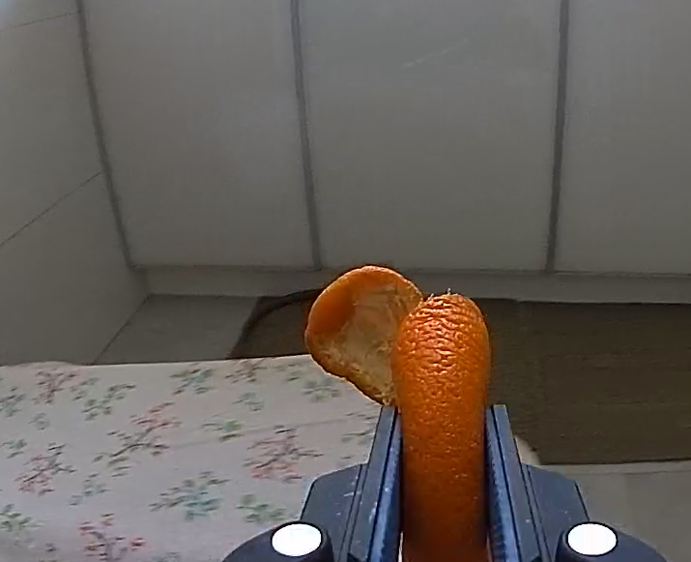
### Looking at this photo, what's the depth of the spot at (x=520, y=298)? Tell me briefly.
40.4 inches.

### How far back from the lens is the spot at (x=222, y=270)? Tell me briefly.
About 44.3 inches.

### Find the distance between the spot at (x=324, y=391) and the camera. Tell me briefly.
19.5 inches or so.

